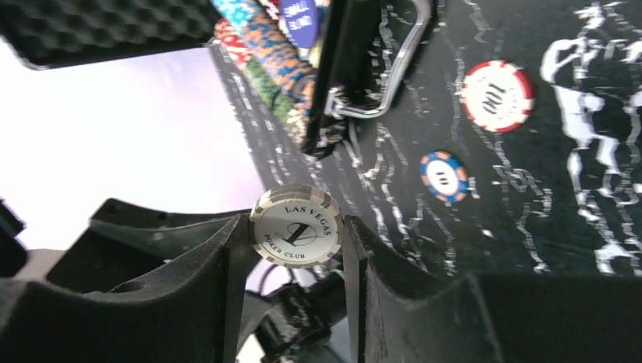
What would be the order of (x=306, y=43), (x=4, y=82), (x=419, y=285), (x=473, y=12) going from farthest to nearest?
(x=4, y=82) → (x=306, y=43) → (x=473, y=12) → (x=419, y=285)

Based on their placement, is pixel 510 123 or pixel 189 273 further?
pixel 510 123

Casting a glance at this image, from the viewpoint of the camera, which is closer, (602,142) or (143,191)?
(602,142)

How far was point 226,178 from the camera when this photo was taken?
0.707 metres

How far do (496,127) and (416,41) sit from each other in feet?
0.231

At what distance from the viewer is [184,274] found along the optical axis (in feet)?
0.268

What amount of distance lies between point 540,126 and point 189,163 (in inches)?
23.95

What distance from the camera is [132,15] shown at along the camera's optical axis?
37.6 cm

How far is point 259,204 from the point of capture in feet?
0.459

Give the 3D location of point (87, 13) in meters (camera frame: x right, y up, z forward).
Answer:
(-0.240, 0.173, 0.356)

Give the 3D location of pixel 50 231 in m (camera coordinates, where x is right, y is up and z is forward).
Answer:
(-0.454, -0.084, 0.580)

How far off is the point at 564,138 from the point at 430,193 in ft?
0.374

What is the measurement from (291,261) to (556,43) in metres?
0.154

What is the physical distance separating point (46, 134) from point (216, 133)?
0.890ft

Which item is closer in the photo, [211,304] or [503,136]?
[211,304]

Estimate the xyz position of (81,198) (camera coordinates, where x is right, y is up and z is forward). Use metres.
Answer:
(-0.410, -0.029, 0.594)

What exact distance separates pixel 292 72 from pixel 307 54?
24mm

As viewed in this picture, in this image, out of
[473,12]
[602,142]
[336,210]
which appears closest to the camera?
[336,210]

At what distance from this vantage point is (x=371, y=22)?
0.237m

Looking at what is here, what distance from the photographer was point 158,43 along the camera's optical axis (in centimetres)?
41.4

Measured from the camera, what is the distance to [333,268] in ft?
1.764

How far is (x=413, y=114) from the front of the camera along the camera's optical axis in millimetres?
257

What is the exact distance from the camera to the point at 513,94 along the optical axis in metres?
0.184
